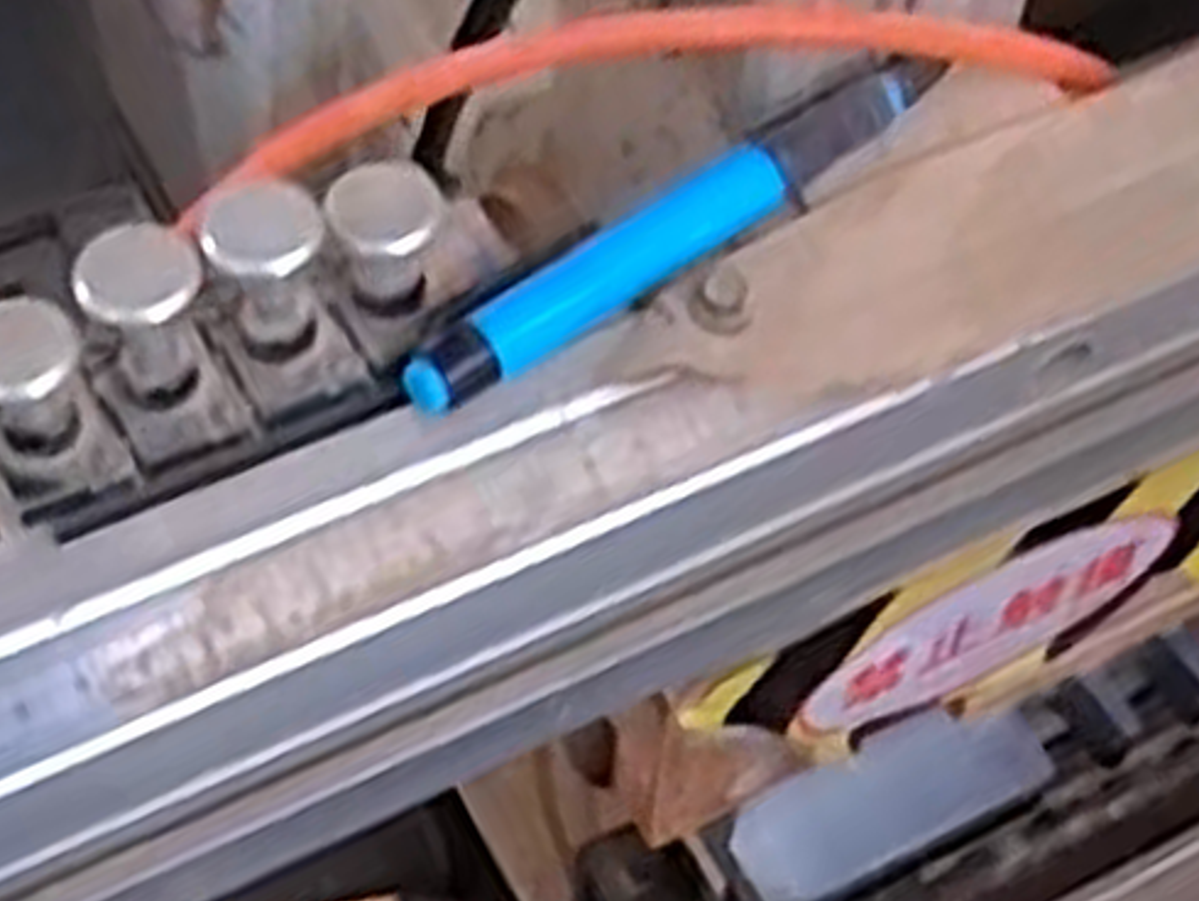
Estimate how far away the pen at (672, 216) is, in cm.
33.7
